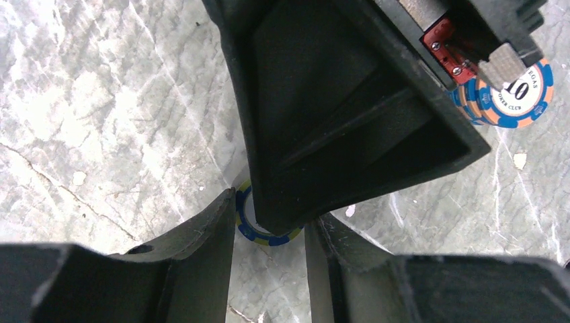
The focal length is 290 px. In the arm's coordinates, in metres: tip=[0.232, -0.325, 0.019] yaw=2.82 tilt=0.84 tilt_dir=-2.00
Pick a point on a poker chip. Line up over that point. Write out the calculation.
Poker chip: pixel (248, 231)
Where the gripper would land: (272, 197)
Offset right in the picture ≈ -0.012 m
Offset up in the picture ≈ -0.020 m
Picture right, in the arm's axes = (cos(yaw), sin(yaw)) = (cos(2.82), sin(2.82)) = (-0.949, 0.316)
Picture up, in the arm's axes = (-sin(yaw), cos(yaw)) = (-0.316, -0.949)
Move = offset right × picture right + offset up × picture up = -0.012 × (-0.949, 0.316) + (-0.020) × (-0.316, -0.949) = (0.018, 0.015) m
Target = tip + move = (0.232, -0.325) + (0.018, 0.015) = (0.250, -0.310) m
Distance to move = √(0.018² + 0.015²) = 0.023 m
Lined up before the move (within 0.02 m)? 0.023 ≥ 0.02, so no
